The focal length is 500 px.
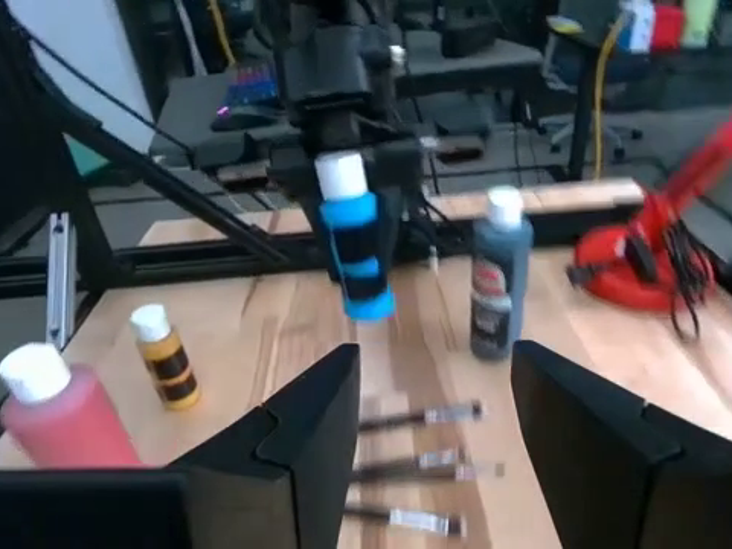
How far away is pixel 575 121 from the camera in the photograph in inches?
93.26

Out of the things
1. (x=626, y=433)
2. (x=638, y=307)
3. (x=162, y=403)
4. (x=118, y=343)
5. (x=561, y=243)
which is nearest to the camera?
(x=626, y=433)

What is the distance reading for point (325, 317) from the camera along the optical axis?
552 mm

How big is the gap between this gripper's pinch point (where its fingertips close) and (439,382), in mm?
360

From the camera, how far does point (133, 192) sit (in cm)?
334.8

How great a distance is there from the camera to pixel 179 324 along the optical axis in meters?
0.568

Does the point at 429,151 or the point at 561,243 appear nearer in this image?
the point at 429,151

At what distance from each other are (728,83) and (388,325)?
4120mm

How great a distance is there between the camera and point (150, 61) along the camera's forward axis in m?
3.463

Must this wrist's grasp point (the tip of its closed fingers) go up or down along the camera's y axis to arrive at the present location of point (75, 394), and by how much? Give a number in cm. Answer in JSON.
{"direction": "down", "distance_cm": 5.0}

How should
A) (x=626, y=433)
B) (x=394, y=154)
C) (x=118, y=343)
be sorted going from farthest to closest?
1. (x=118, y=343)
2. (x=394, y=154)
3. (x=626, y=433)

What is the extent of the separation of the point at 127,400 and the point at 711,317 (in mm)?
587

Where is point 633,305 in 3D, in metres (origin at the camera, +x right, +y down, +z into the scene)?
(0.282, 0.033, 0.501)

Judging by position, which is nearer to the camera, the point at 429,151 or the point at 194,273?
the point at 429,151

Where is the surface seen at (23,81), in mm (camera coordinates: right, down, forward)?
(-338, -191, 508)

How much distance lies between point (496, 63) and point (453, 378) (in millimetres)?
775

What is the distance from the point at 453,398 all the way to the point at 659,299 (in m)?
0.246

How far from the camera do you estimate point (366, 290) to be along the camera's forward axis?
31.2 centimetres

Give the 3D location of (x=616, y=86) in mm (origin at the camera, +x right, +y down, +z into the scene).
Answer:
(1770, -1329, 3354)

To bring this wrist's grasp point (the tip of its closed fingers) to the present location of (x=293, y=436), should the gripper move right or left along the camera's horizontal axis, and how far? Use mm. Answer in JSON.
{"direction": "left", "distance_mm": 27}

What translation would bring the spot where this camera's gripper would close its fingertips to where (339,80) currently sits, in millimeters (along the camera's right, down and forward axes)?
(-31, -120, 151)

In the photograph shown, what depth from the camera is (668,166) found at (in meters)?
2.742

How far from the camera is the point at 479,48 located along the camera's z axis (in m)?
1.041

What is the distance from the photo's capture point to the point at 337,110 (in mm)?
290

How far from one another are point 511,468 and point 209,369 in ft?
0.986

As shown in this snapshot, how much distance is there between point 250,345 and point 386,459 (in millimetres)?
205

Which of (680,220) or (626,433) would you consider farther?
(680,220)
